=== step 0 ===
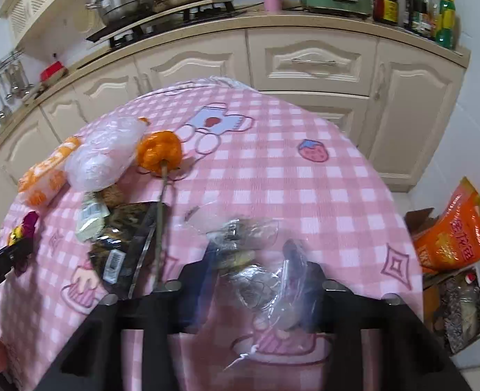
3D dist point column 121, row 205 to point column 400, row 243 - 21 cm.
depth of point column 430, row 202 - 70 cm.
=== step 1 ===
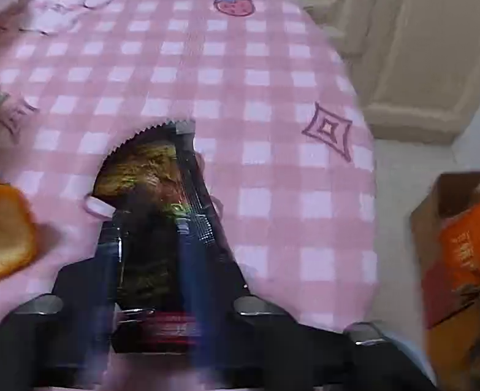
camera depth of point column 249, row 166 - 16 cm.
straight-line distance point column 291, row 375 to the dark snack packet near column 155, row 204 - 8 cm.
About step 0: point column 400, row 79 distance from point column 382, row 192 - 67 cm.
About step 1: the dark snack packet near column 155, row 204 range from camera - 13 cm.
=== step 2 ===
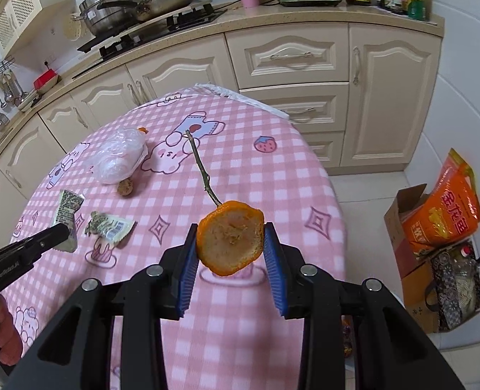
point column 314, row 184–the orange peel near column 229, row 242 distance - 13 cm.
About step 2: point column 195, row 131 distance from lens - 31 cm.
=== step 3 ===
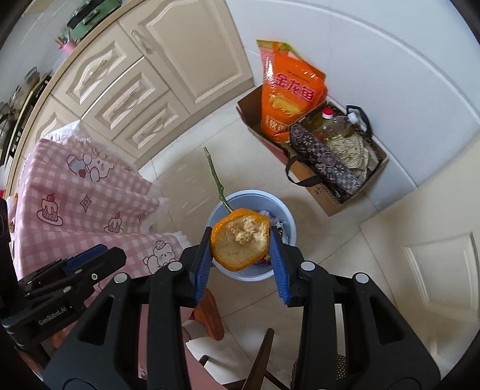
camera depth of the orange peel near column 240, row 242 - 11 cm.
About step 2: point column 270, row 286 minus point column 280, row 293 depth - 8 cm.
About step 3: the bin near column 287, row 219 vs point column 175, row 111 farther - Point column 175, row 111.
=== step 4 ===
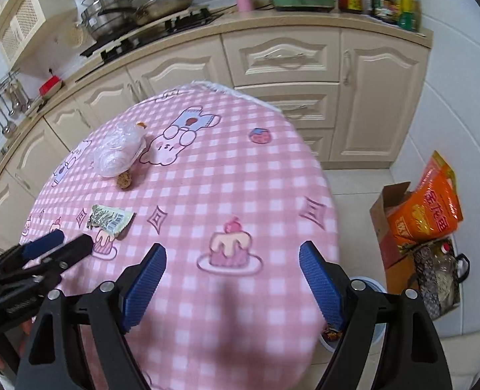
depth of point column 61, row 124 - 84 cm.
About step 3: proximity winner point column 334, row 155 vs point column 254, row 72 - Point column 334, row 155.
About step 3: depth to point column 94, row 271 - 9 cm.
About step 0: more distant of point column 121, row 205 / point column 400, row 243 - Point column 121, row 205.
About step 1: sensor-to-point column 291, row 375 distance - 7 cm.
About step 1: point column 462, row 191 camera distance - 85 cm.
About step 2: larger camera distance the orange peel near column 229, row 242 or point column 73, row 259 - Point column 73, row 259.
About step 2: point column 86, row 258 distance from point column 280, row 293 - 24 cm.
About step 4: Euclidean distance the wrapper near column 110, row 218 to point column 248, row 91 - 68 cm.
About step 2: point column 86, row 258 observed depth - 21 cm.
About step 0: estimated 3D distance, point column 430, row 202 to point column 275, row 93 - 85 cm.
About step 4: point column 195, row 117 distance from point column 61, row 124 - 118 cm.
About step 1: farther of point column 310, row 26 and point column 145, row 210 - Point column 310, row 26.
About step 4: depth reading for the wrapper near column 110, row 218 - 21 cm.
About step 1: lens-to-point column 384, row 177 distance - 104 cm.
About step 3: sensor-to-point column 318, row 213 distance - 69 cm.
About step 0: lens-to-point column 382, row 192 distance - 14 cm.
